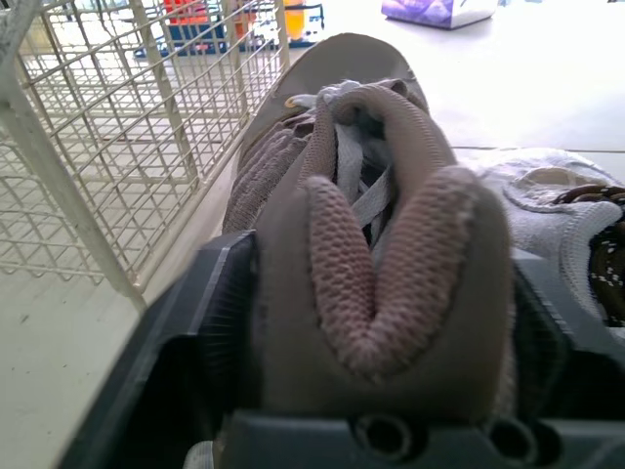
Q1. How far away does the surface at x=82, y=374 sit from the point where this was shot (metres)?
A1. Looks like 0.138 m.

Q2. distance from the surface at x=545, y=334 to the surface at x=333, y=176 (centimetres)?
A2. My estimate is 5.4 cm.

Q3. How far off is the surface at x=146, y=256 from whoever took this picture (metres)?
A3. Estimated at 0.175 m.

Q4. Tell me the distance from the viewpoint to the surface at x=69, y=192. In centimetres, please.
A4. 12.3 cm, roughly.

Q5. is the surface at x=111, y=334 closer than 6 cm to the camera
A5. no

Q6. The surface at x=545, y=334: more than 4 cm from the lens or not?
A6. yes

